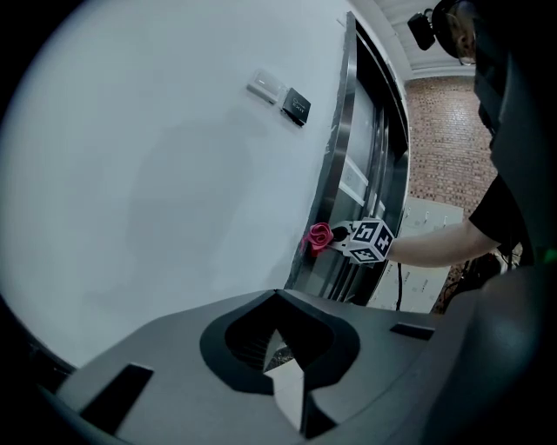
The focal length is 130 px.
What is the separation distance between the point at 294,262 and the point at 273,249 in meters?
0.102

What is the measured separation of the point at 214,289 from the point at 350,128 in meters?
0.688

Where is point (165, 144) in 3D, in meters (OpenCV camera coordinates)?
(-0.206, -0.140, 0.181)

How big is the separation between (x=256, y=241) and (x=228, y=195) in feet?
0.439

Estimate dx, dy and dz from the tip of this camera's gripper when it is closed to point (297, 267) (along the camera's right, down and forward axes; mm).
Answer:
(58, 102, 302)

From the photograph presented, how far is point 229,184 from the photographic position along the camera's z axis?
0.878ft

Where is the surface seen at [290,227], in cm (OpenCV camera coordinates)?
(4.0, 2.2, 38.6)

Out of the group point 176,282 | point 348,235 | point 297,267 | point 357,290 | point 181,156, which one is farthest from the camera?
point 357,290

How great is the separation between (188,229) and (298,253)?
319 mm

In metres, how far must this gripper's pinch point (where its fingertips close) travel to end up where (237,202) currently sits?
0.221

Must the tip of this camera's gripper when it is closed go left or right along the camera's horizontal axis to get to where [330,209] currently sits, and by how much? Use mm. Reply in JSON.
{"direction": "right", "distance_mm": 169}

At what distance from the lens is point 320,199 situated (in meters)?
0.394

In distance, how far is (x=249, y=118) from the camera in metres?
0.252

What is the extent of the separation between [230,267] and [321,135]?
0.480 meters

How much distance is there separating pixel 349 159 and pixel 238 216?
899mm

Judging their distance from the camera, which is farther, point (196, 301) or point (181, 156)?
point (196, 301)

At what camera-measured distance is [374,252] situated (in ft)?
0.782

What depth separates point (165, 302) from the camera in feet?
0.757

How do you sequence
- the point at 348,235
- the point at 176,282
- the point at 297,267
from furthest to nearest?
the point at 297,267 → the point at 348,235 → the point at 176,282

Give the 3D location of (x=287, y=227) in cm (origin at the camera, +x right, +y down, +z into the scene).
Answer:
(3.1, 2.2, 38.0)

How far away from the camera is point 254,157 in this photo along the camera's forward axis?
0.930 ft

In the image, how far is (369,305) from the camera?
1.530 m

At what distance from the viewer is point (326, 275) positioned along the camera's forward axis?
3.523 feet

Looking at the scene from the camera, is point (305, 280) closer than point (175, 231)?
No

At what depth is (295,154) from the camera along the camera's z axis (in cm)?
34.0

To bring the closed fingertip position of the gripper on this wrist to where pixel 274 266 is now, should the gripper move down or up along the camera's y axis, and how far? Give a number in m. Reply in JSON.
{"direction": "down", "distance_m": 0.089}

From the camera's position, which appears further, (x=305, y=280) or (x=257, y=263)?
(x=305, y=280)
